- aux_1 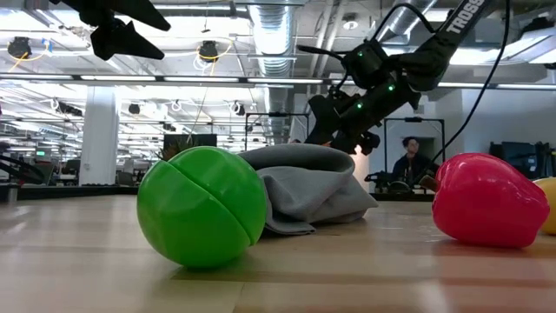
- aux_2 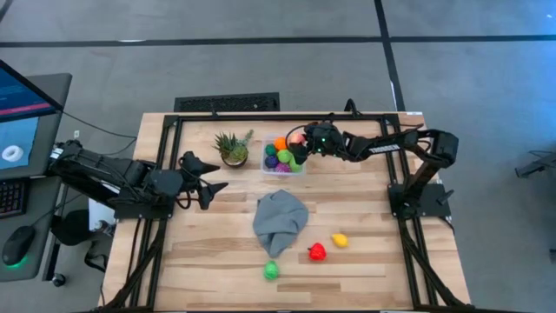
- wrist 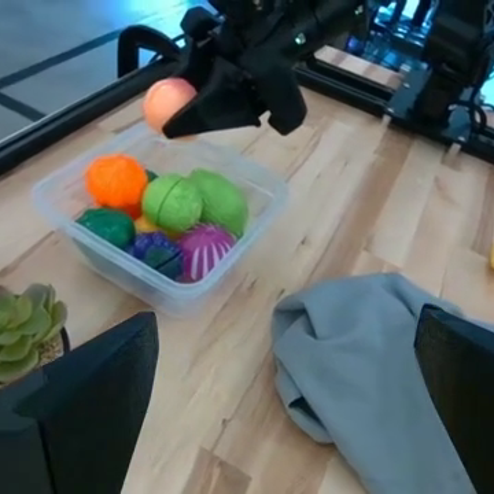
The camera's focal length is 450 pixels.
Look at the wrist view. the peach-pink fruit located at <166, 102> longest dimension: 0.047 m
